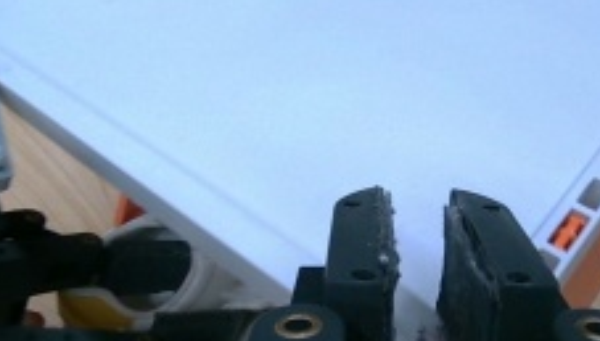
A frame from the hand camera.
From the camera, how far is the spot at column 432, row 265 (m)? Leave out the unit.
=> 0.101
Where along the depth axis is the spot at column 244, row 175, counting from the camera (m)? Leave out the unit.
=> 0.143
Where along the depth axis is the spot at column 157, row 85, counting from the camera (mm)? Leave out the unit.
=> 172
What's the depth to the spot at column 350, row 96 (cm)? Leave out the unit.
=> 16.1
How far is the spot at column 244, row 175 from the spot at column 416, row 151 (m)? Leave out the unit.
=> 0.042
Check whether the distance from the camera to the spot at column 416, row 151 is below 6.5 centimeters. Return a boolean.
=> False
